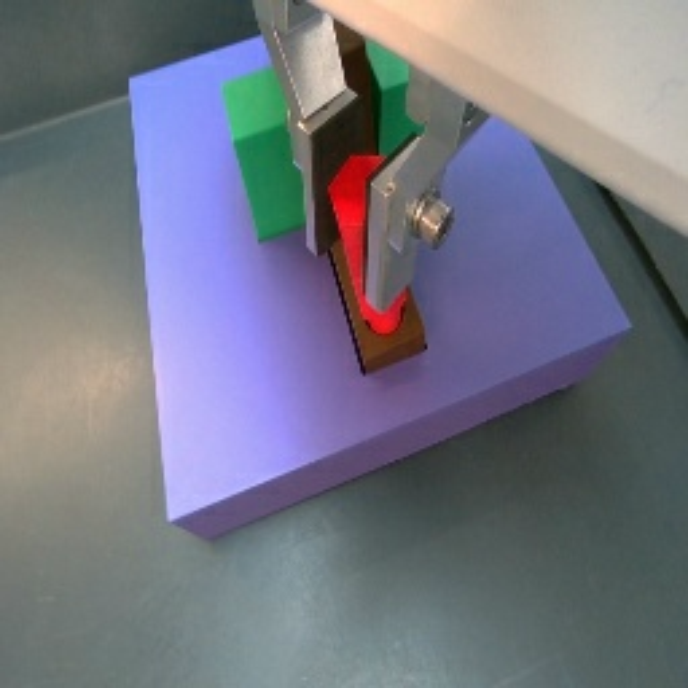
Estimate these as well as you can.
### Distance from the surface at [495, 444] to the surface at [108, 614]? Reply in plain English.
From the surface at [108, 614] to the surface at [495, 444] it is 22.3 centimetres.

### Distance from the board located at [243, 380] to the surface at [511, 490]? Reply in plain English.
From the surface at [511, 490] to the board located at [243, 380] it is 15.3 centimetres.

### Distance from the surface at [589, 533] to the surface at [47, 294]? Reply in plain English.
From the surface at [47, 294] to the surface at [589, 533] it is 35.9 centimetres.

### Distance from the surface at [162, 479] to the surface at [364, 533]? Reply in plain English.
From the surface at [364, 533] to the surface at [162, 479] it is 11.8 centimetres.

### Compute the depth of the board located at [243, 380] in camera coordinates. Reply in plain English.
The camera is separated from the board located at [243, 380] by 20.4 centimetres.

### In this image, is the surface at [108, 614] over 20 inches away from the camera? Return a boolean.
False

